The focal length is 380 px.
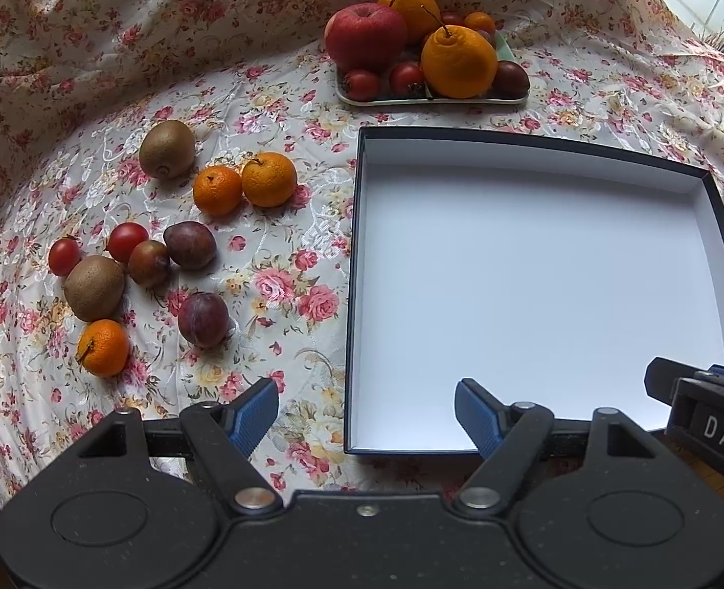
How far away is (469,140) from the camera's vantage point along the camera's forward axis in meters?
0.26

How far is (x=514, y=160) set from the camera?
0.28 metres

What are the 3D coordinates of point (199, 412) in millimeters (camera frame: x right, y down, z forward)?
(-45, 32, 94)

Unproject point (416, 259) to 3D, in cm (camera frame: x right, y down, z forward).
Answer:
(3.9, -2.5, 27.0)

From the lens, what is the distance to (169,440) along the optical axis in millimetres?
88

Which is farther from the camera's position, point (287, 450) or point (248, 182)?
point (248, 182)

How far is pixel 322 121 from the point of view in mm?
326

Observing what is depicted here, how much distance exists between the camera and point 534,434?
0.268 ft

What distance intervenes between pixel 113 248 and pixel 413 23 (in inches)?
13.94

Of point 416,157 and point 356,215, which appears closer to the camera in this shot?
point 356,215

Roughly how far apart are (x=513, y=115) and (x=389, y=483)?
33.3 cm

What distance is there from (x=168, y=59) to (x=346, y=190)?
320 mm

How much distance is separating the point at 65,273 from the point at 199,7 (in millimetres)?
319

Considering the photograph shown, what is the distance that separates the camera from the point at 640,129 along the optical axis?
0.30 m

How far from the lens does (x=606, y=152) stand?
9.84 inches

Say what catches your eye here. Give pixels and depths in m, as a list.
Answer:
- apple [365, 37]: 0.280 m
- pale tray [432, 96]: 0.314 m
- floral cloth [289, 269]: 0.275 m

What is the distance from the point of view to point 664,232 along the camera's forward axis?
0.26 metres

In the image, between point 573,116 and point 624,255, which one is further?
point 573,116
